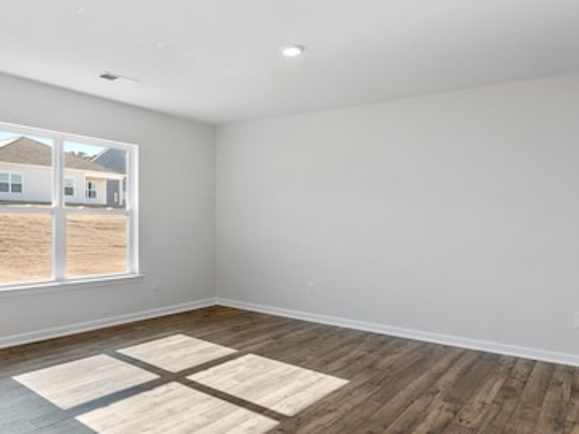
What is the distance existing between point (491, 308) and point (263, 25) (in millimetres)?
3313

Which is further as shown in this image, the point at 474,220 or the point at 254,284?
the point at 254,284

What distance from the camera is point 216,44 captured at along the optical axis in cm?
326

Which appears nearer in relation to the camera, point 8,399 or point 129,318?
point 8,399

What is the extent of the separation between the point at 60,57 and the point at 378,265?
12.1ft

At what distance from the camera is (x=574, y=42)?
344 cm

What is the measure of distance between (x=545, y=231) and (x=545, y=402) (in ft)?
5.24

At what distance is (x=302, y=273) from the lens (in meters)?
5.58

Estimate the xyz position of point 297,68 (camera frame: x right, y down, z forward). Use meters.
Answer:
(0.05, -1.27, 3.88)

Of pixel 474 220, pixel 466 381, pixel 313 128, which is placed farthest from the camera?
pixel 313 128

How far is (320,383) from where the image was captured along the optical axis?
3404 millimetres

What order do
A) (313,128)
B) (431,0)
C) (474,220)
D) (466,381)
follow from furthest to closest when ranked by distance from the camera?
(313,128)
(474,220)
(466,381)
(431,0)

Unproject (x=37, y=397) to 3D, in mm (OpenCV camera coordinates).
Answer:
(-1671, 1195, 2839)

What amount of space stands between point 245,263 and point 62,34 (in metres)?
3.73

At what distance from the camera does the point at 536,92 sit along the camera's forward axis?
4295mm

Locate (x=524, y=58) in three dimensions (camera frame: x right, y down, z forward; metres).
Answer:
(1.82, -1.24, 3.75)

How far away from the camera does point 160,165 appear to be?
549 centimetres

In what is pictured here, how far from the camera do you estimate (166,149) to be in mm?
5567

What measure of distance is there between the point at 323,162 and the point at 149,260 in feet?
7.90

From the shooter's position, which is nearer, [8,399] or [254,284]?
[8,399]

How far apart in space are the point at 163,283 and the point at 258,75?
9.47ft

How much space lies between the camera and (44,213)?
14.2ft

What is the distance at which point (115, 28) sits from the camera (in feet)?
9.56
